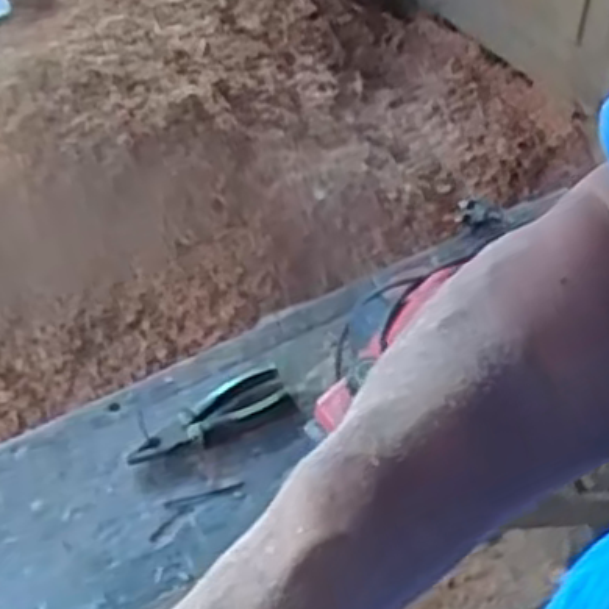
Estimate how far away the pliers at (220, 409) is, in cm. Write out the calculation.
Edge pixels: (127, 459), (283, 380)
Actual size parallel to the image plane ~ 17.3 cm
Size in the image = sqrt((283 - 127)**2 + (459 - 380)**2) = 175 px
Focal length ~ 1040 px
Depth = focal length * actual size / size in the image = 1040 * 17.3 / 175 = 102.8 cm
